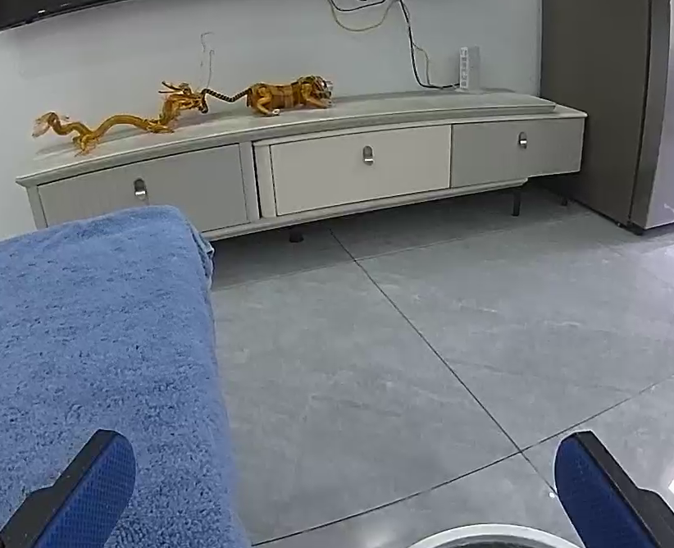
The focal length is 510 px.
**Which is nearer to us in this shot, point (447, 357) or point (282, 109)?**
Point (447, 357).

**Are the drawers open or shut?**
The drawers are shut.

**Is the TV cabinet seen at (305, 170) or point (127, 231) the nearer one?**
Point (127, 231).

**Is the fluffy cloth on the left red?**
No, it's blue.

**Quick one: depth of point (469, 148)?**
1.52 m.

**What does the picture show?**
A room with a low cabinet against a white wall, dragon and tiger figures on top, a grey tiled floor, and a blue cloth-covered surface between two gripper fingers.

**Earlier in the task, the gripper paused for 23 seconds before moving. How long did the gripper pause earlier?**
It paused for 23 seconds.

